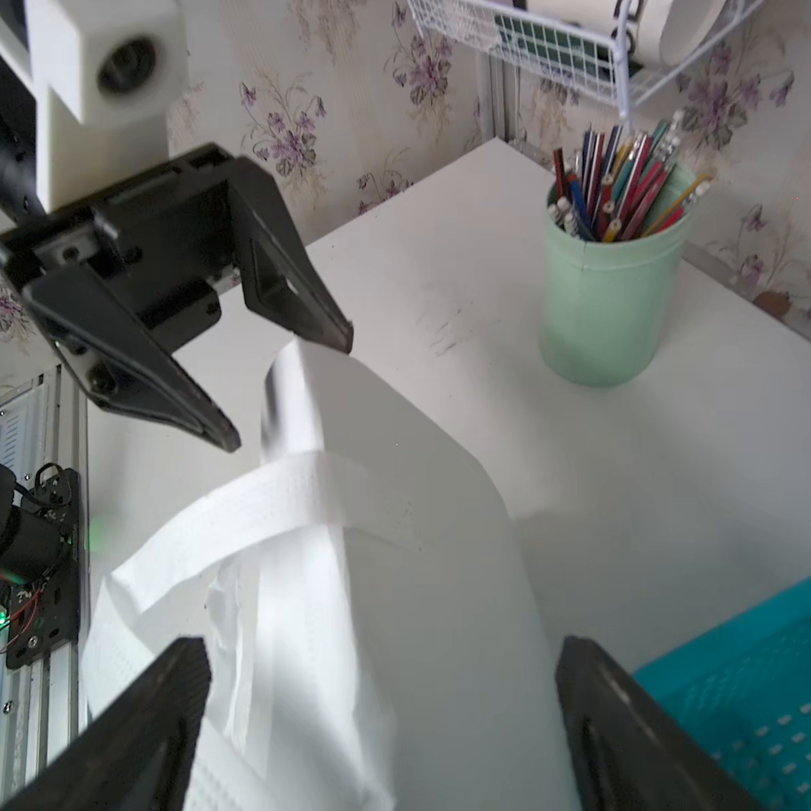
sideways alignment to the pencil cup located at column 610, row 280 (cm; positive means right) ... +17
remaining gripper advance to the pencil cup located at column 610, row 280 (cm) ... 28
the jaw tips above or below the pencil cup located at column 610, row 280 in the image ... below
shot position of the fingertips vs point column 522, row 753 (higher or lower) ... higher
